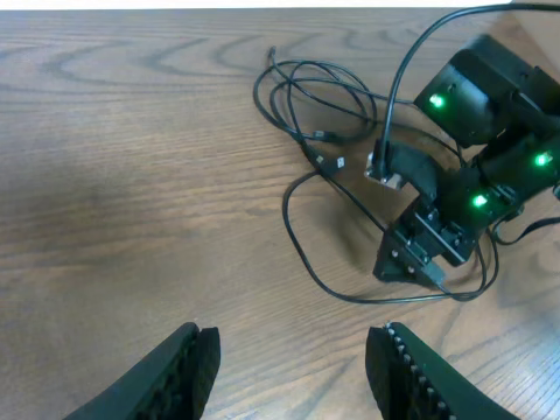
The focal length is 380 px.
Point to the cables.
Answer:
(320, 134)

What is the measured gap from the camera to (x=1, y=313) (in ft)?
1.065

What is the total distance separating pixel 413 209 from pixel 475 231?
0.184 feet

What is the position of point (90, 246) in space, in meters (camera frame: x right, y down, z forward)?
(-0.182, 0.035, 0.370)

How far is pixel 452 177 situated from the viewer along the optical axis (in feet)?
1.132

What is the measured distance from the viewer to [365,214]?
0.486 meters

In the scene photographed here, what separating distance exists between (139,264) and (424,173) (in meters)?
0.289

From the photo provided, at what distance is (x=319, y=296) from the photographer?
416 millimetres

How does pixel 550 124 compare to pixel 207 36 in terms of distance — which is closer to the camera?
pixel 550 124

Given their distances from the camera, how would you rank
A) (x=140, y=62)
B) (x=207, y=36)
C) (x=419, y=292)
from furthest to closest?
(x=207, y=36)
(x=140, y=62)
(x=419, y=292)

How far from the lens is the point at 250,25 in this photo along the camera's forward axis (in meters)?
0.590

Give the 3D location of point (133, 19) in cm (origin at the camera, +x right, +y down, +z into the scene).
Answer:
(-20.0, -26.1, 52.3)

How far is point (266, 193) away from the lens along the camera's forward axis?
1.498 ft

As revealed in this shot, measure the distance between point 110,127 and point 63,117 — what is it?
0.159 ft

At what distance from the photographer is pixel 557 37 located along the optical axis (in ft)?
2.757

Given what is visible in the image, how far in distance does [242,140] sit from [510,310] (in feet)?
1.359

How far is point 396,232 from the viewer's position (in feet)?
1.111

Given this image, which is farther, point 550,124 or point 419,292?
point 419,292
